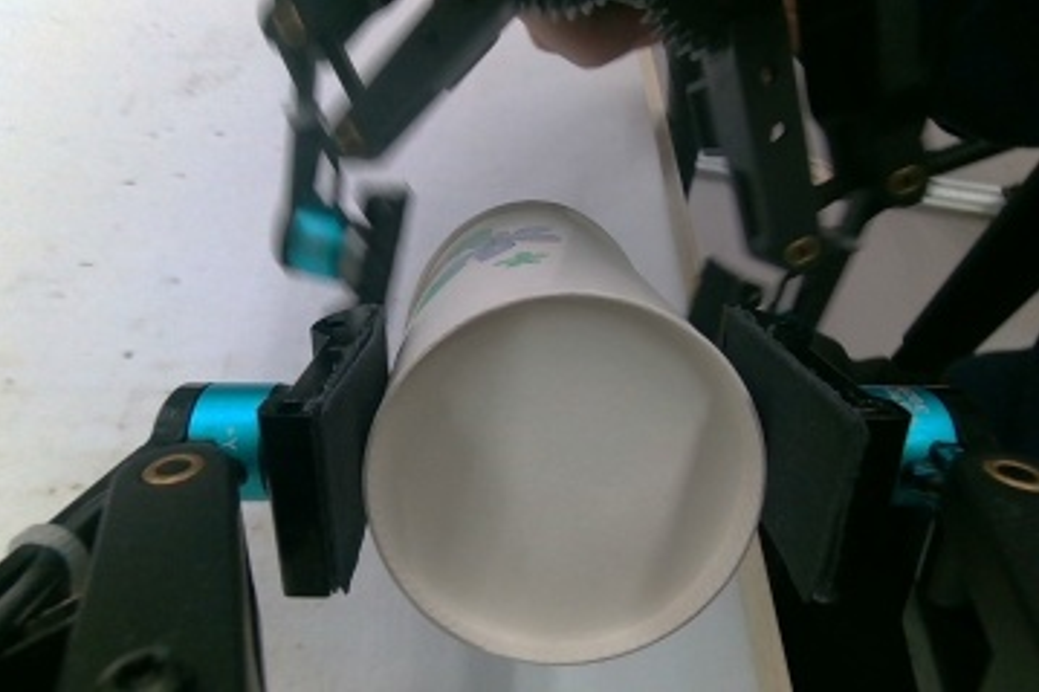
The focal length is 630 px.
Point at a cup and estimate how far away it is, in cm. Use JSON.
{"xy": [562, 453], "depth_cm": 8.2}
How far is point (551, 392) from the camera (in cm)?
8.1
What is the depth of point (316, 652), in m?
0.168
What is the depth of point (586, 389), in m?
0.080
